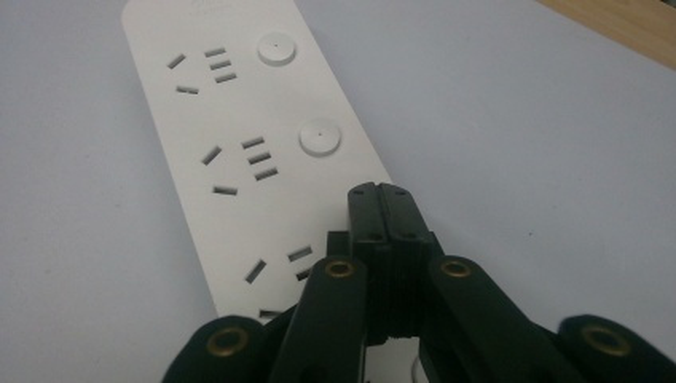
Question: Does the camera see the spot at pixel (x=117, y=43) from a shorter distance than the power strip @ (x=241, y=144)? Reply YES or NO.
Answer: NO

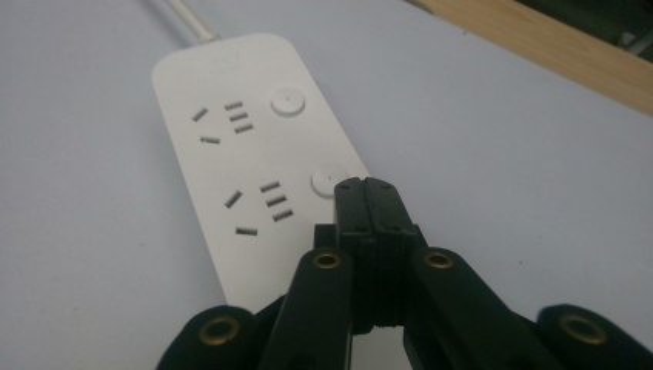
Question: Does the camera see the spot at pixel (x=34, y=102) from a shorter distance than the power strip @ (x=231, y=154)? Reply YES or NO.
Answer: NO

